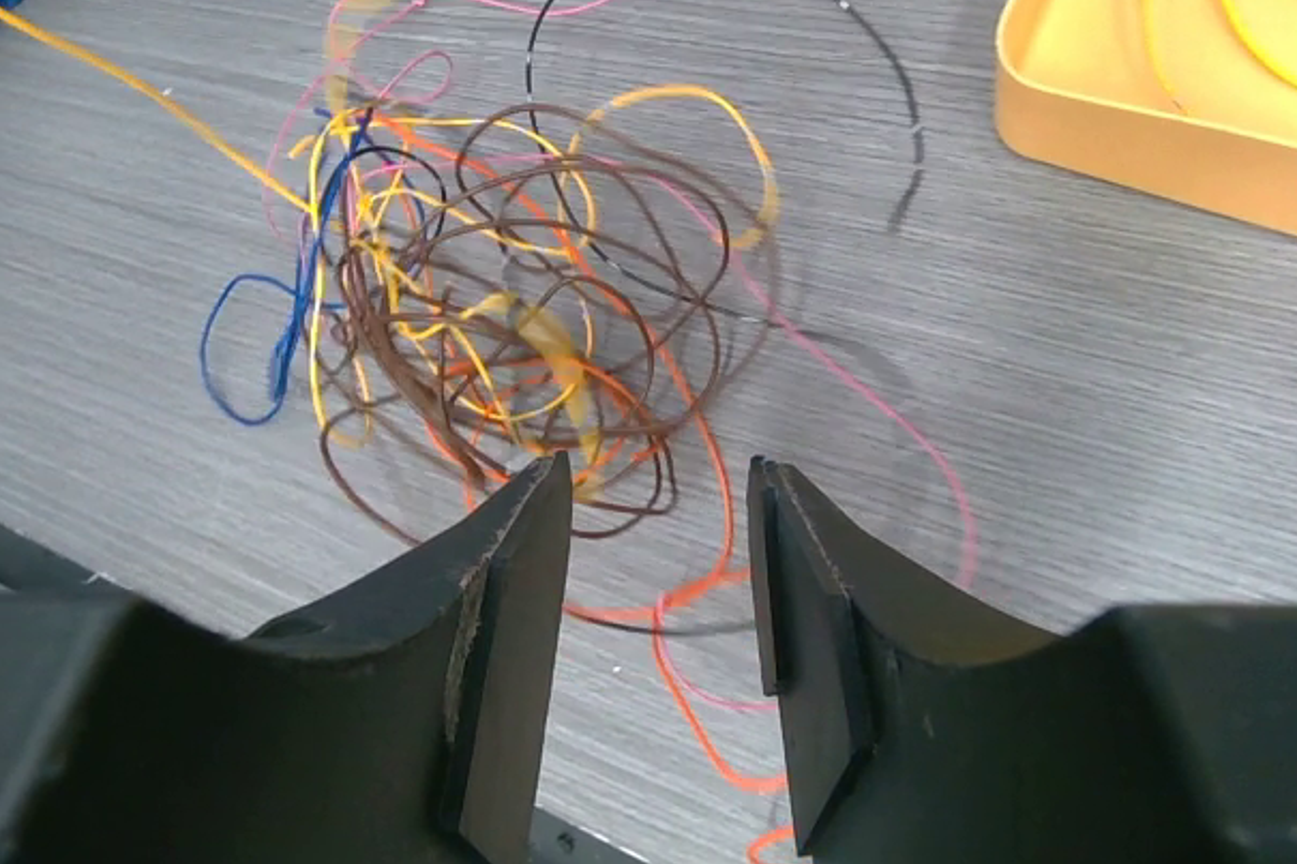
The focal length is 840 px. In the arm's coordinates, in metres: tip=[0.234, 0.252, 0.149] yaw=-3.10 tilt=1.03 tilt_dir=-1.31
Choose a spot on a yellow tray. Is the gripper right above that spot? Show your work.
Yellow tray: pixel (1261, 153)
Going straight down, the gripper lands at: (807, 484)
Gap right in the image ≈ 0.118 m
Gap up in the image ≈ 0.076 m
Image right, in the arm's axes = (cos(yaw), sin(yaw)) = (cos(-3.10), sin(-3.10)) = (-0.999, -0.042)
Image up, in the arm's axes = (-sin(yaw), cos(yaw)) = (0.042, -0.999)
Move = gap right × image right + gap up × image up = 0.118 × (-0.999, -0.042) + 0.076 × (0.042, -0.999) = (-0.115, -0.081) m
Target = tip + move = (0.234, 0.252) + (-0.115, -0.081) = (0.119, 0.171) m
Distance to move = √((-0.115)² + (-0.081)²) = 0.141 m
Lined up (within 0.02 m)? 0.141 ≥ 0.02, so no
